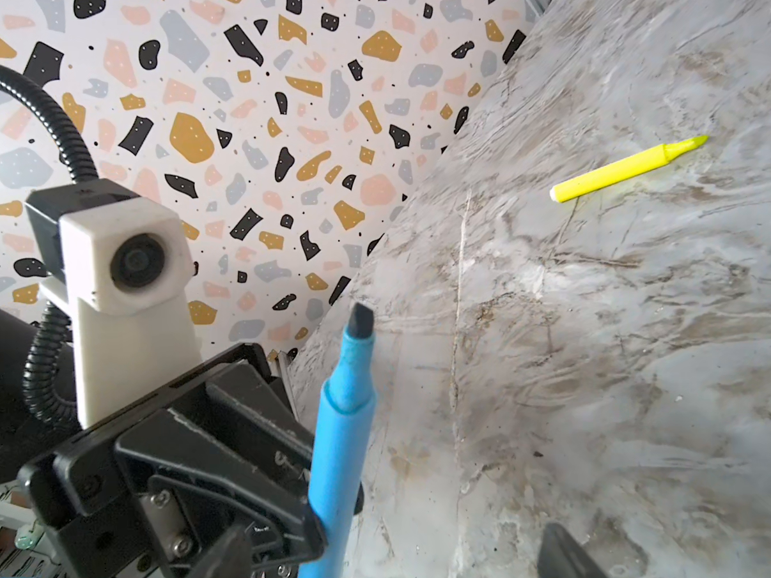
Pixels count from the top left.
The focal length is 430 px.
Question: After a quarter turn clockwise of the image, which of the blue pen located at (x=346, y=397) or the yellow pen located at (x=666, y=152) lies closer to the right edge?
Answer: the yellow pen

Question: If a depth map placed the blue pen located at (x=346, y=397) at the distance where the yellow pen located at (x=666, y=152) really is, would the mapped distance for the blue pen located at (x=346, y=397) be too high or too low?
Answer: too high

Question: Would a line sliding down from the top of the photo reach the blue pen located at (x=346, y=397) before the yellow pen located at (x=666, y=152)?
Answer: no

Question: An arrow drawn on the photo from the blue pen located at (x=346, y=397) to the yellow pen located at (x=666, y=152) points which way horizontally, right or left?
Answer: right

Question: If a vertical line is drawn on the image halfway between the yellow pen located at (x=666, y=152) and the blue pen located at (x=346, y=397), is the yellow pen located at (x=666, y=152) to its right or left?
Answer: right

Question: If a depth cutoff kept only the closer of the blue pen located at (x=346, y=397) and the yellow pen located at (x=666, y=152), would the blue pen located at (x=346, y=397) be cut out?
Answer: no

